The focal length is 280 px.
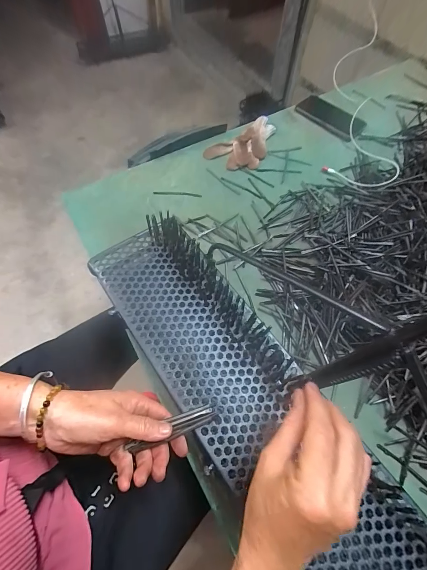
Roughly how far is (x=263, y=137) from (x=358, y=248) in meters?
0.34

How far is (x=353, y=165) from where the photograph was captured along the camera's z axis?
609mm

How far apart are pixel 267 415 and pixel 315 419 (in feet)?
0.36

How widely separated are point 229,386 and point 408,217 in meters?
0.44

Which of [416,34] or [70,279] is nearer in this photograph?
[416,34]

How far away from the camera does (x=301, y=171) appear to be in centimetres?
60.3

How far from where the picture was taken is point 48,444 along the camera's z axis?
25.7 cm

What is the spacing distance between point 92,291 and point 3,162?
94.6 centimetres

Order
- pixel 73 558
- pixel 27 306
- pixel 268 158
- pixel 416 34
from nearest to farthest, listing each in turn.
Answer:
1. pixel 73 558
2. pixel 268 158
3. pixel 416 34
4. pixel 27 306

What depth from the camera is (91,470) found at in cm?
37.2

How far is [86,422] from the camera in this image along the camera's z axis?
0.826 ft

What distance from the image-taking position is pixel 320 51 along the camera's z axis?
3.600ft

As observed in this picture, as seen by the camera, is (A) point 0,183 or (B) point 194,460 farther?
(A) point 0,183

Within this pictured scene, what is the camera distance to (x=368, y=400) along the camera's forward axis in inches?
15.32

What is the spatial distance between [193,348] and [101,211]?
351mm

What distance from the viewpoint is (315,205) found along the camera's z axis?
554 millimetres

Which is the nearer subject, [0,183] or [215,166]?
[215,166]

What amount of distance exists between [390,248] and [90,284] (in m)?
1.06

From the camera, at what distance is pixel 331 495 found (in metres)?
0.17

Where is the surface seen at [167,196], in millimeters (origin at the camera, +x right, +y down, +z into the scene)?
(-92, -179, 556)

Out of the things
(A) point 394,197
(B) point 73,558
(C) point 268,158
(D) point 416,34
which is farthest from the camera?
(D) point 416,34

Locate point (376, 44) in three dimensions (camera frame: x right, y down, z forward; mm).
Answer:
(519, -765, 879)

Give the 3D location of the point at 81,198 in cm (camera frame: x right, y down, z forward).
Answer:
(-25.8, -16.9, 53.8)
